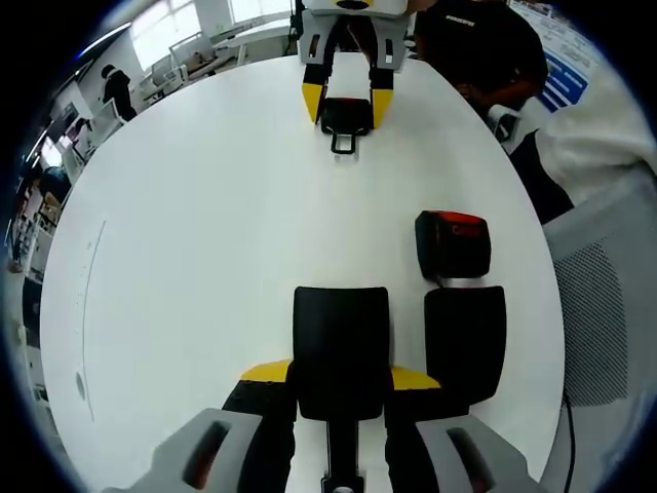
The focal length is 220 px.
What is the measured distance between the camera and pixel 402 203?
6.30 inches

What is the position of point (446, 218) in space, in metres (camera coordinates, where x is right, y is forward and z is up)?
(0.069, 0.121, 0.027)

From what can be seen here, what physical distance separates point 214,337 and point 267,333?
0.130 feet

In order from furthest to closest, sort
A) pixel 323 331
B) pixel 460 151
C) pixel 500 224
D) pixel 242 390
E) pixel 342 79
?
pixel 342 79 → pixel 460 151 → pixel 500 224 → pixel 323 331 → pixel 242 390

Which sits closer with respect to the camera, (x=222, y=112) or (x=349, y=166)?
(x=349, y=166)

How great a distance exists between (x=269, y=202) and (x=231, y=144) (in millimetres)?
101

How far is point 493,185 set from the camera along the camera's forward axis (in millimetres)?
174

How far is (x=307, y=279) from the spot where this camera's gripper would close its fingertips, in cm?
5.7

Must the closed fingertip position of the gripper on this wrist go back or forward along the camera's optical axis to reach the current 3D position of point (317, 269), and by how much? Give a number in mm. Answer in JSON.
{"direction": "forward", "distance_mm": 26}

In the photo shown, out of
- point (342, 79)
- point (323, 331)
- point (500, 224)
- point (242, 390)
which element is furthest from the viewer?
point (342, 79)

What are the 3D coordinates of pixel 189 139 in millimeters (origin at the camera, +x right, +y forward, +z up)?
(-184, 196, 155)

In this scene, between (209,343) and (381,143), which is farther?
(381,143)

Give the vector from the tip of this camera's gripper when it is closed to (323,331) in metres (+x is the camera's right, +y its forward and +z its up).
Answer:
(-0.009, -0.019, 0.027)

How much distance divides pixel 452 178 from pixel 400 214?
2.97 inches

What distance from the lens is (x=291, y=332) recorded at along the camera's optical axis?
0.13 metres

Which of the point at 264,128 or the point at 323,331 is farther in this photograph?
the point at 264,128

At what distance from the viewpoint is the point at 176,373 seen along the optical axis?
0.11 m

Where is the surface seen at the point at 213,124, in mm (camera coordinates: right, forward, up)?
(-156, 204, 174)

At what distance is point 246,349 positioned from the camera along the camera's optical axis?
0.12m

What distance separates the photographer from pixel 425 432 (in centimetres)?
4.6

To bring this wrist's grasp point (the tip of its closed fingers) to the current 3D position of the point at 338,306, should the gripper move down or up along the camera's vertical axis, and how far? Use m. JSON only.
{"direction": "up", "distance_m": 0.038}

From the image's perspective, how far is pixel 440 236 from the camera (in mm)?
118

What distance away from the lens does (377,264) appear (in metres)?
0.14

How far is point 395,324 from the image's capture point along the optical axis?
5.10 inches

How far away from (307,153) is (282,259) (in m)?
0.10

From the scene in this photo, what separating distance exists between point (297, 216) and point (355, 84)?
0.786 feet

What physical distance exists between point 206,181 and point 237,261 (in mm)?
95
